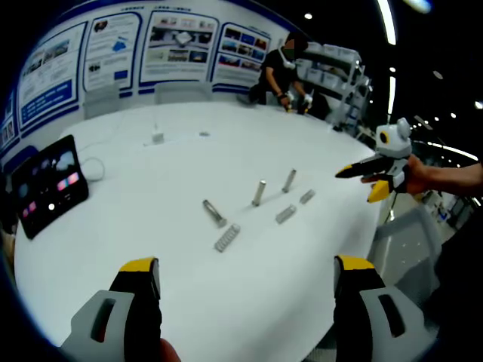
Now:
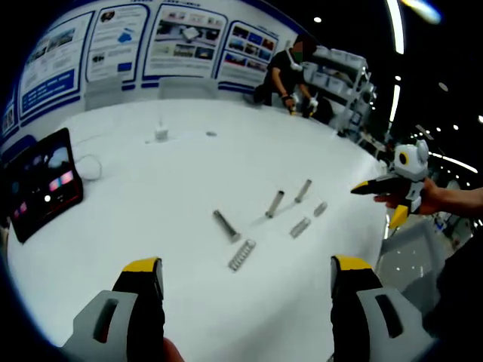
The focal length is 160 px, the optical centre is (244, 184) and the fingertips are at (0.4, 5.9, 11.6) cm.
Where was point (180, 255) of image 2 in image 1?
[173, 246]
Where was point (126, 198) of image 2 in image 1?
[126, 195]
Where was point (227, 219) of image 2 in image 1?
[214, 207]
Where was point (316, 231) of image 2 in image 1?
[303, 218]
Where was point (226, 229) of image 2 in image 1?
[213, 215]
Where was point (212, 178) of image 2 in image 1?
[203, 173]
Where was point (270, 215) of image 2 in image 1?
[256, 203]
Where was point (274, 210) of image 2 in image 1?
[259, 198]
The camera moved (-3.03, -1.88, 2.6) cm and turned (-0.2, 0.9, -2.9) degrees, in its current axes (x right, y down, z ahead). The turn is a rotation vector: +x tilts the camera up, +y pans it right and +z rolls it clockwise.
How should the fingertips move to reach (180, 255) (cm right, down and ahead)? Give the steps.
Same point in image 1: (173, 246)
Lens distortion: too large to triangulate
Depth by eye ≈ 18.6 cm
Right of the camera ≈ -8.4 cm
Down from the camera ≈ 9.4 cm
Offset = (right, down, depth) − fingertips = (-8.4, 9.4, 18.6) − (0.4, 5.9, 11.6) = (-8.8, 3.5, 7.0) cm
Between the fingers? no
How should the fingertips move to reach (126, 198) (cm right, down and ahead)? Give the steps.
Same point in image 1: (126, 195)
Lens distortion: too large to triangulate
Depth by eye ≈ 22.2 cm
Right of the camera ≈ -20.3 cm
Down from the camera ≈ 2.4 cm
Offset = (right, down, depth) − fingertips = (-20.3, 2.4, 22.2) − (0.4, 5.9, 11.6) = (-20.7, -3.5, 10.6) cm
Between the fingers? no
